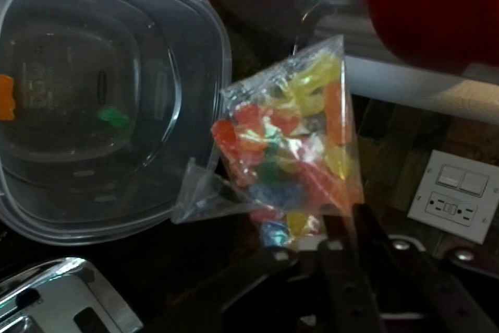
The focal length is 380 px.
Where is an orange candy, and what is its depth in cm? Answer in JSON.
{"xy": [4, 97], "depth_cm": 24.7}
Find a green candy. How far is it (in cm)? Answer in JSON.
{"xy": [113, 117], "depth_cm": 31.1}
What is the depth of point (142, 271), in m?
0.40
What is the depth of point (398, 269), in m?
0.11
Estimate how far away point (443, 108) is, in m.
0.41
